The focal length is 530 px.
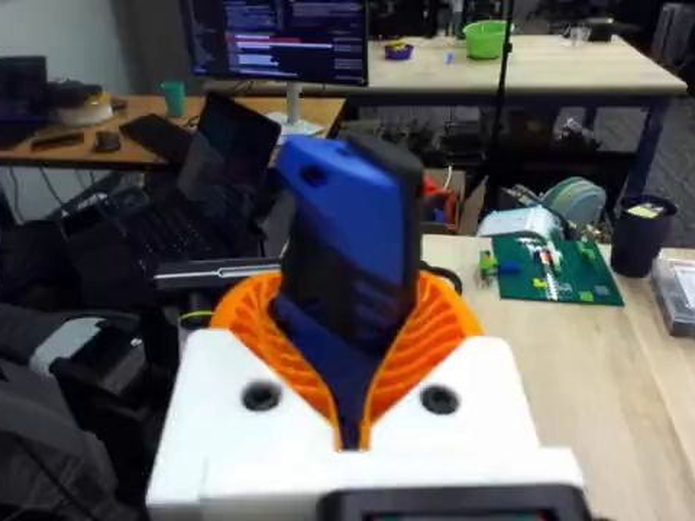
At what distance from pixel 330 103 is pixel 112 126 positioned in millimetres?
733

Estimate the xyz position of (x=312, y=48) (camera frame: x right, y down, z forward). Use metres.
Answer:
(-0.096, -0.572, 1.417)

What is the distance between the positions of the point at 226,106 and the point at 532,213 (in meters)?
0.57

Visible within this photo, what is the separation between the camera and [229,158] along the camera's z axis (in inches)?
35.15

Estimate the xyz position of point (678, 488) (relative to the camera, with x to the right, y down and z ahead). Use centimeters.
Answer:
(31.5, 21.8, 51.6)

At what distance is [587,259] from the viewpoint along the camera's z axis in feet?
2.71

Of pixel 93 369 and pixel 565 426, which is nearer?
pixel 93 369

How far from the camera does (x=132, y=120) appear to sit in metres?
1.70

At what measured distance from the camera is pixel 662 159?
3.09 meters

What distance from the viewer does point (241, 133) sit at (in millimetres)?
876

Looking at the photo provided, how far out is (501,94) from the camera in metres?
1.80

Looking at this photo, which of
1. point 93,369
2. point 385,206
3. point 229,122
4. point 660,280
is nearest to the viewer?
point 385,206

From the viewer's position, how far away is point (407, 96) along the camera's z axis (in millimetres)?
1997

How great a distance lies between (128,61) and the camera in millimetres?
3113

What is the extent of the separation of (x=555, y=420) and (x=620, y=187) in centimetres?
170.5

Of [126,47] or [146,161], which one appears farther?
[126,47]

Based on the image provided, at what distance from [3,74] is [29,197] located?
3.179 ft
